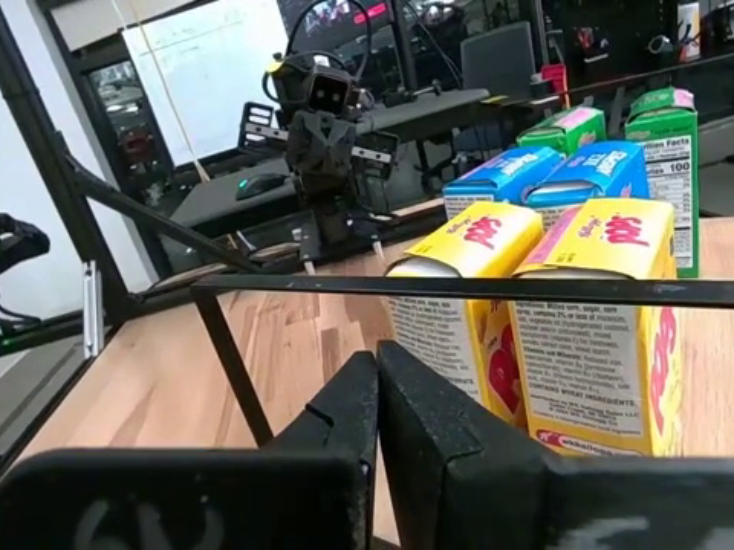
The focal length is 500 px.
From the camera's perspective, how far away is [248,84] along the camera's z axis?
3316mm

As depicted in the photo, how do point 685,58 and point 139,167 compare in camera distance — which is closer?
point 685,58

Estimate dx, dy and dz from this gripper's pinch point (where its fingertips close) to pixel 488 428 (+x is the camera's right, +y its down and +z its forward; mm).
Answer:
(14, 2, -42)

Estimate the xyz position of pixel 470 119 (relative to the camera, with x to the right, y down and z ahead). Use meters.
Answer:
(0.229, -0.349, 1.133)

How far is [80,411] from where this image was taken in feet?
1.713

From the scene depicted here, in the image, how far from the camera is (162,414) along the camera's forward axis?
47.7cm

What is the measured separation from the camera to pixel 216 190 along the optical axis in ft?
4.614

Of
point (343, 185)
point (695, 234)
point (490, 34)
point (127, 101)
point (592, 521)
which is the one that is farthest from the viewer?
point (127, 101)

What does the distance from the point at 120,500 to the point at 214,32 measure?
3679 millimetres

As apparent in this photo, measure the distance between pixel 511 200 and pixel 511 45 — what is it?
3.096 meters

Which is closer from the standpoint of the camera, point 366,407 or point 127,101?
point 366,407

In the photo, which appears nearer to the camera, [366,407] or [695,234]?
[366,407]

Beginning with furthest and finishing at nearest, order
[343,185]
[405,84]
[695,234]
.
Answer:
[405,84] > [343,185] > [695,234]

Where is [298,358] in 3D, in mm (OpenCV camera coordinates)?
(-72, 87, 516)

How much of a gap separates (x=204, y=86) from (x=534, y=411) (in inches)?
140.96

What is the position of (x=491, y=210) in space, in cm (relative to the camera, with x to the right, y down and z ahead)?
(5.5, -2.9, 22.4)

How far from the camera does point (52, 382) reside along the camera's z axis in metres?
0.618

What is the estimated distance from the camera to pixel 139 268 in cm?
389.8

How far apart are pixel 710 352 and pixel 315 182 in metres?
0.533

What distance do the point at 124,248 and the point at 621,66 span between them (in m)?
3.480

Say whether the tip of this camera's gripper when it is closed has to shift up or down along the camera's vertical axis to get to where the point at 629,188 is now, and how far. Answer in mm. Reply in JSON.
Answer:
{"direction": "up", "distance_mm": 63}

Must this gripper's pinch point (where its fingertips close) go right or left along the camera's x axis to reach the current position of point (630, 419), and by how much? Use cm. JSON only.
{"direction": "right", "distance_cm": 7.9}

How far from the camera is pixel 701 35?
2528 millimetres

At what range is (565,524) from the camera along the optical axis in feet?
0.125

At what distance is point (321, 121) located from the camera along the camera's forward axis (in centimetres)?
56.3

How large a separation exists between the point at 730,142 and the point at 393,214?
12.296 feet

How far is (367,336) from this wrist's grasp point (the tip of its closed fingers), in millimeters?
415
